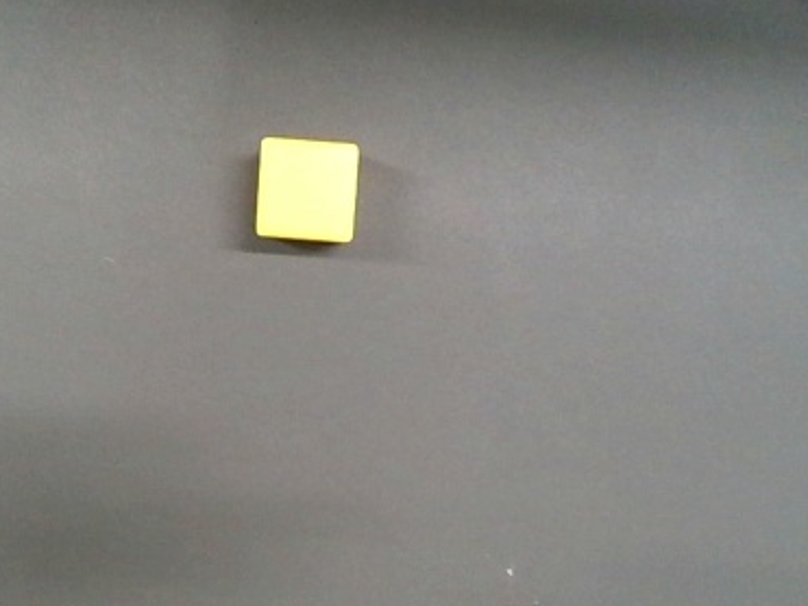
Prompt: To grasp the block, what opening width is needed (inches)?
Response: My estimate is 1.9 in.

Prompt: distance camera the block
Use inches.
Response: The block sits about 16.9 in away.

